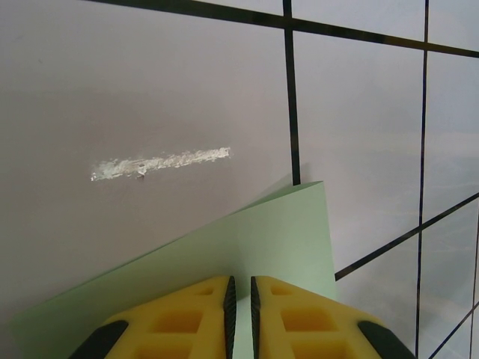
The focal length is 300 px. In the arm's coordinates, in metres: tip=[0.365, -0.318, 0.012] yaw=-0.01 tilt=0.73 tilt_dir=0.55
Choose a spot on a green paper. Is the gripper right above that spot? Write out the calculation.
Green paper: at (277, 237)
Going straight down, the gripper lands at: (238, 286)
Error right in the image ≈ 0.017 m
Error up in the image ≈ 0.013 m
Image right, in the arm's axes = (cos(yaw), sin(yaw)) = (cos(-0.01), sin(-0.01)) = (1.000, -0.010)
Image up, in the arm's axes = (-sin(yaw), cos(yaw)) = (0.010, 1.000)
Move = error right × image right + error up × image up = 0.017 × (1.000, -0.010) + 0.013 × (0.010, 1.000) = (0.017, 0.013) m
Target = tip + move = (0.365, -0.318) + (0.017, 0.013) = (0.382, -0.305) m
Distance to move = √(0.017² + 0.013²) = 0.021 m
Lined up (within 0.02 m)? 0.021 ≥ 0.02, so no
